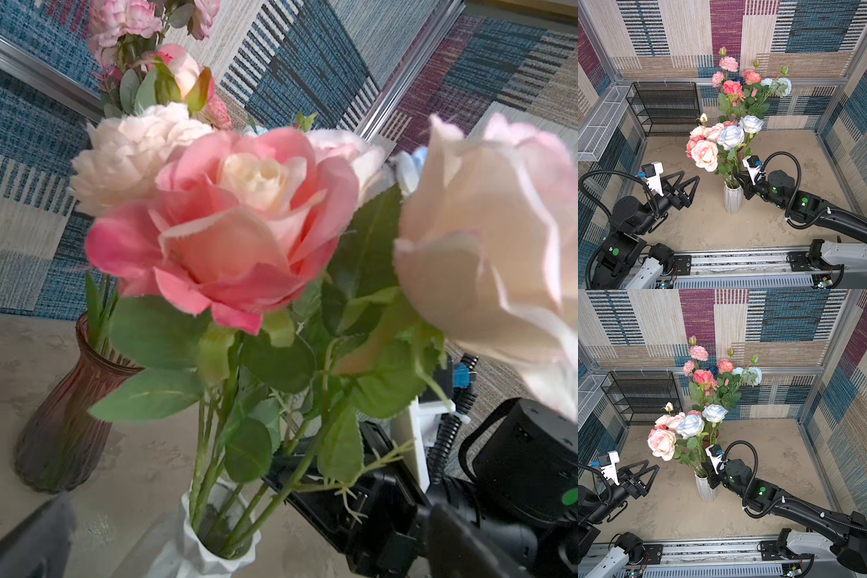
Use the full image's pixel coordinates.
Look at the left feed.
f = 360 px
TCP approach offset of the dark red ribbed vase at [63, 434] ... 26.7 cm
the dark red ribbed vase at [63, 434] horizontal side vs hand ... left
